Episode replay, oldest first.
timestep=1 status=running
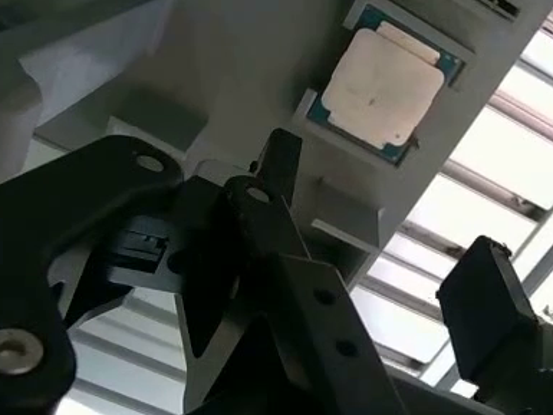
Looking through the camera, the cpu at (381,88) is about 243 millimetres away.
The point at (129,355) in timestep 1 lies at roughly 361 millimetres from the camera.
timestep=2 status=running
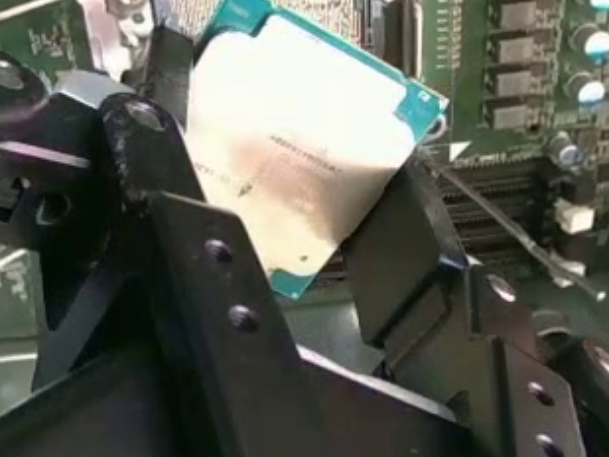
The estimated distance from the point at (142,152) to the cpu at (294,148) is 45 millimetres.
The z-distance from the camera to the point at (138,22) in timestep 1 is 226 millimetres.
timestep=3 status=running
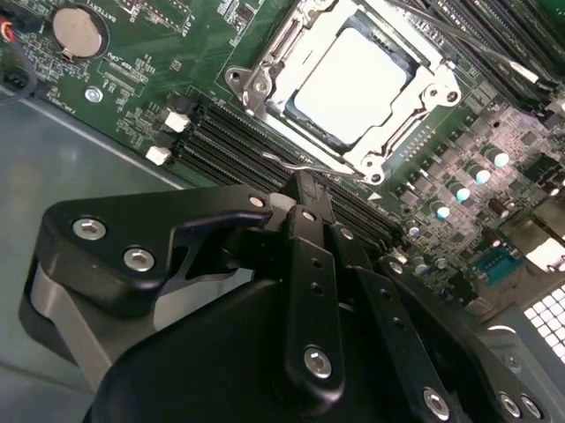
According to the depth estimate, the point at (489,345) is 198 millimetres from the camera.
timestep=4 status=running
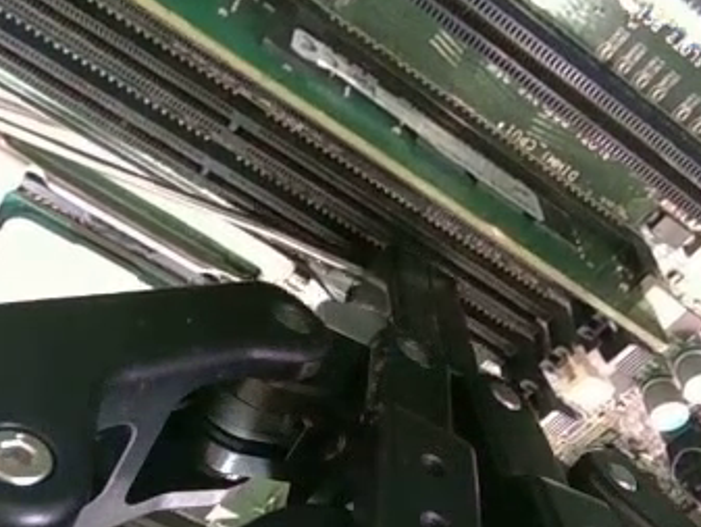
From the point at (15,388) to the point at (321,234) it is 85 millimetres.
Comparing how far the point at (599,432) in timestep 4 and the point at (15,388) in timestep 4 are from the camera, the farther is the point at (599,432) in timestep 4.
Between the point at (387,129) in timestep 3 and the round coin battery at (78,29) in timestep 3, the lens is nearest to the round coin battery at (78,29) in timestep 3.
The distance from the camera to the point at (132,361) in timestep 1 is 363 millimetres.
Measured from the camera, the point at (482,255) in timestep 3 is 235 millimetres away.
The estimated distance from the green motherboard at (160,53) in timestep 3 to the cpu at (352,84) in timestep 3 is 92 millimetres.
